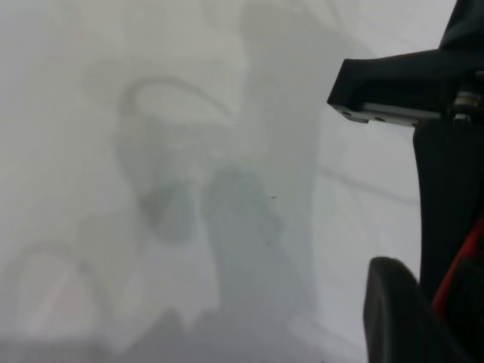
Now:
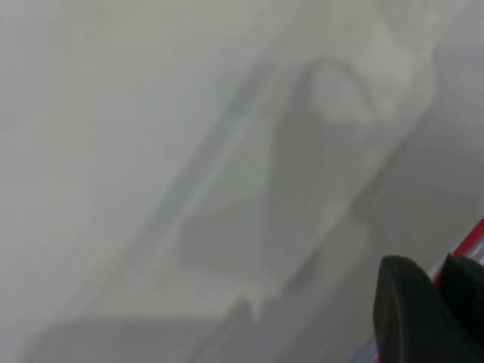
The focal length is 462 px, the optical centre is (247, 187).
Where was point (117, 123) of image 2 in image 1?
out of view
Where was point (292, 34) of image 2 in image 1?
out of view
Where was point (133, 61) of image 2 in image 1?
out of view
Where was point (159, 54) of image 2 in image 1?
out of view
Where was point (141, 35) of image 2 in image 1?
out of view
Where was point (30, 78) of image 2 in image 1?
out of view
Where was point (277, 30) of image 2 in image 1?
out of view
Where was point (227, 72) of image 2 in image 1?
out of view
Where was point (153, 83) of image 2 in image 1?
out of view
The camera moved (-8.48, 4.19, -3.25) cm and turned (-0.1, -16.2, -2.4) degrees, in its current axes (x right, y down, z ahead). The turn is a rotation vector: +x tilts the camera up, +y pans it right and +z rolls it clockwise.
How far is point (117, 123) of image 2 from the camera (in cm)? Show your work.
In image 1: out of view, so can't triangulate
Estimated depth ≈ 23.6 cm
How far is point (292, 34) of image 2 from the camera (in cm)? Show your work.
In image 1: out of view, so can't triangulate
Estimated depth ≈ 27.8 cm
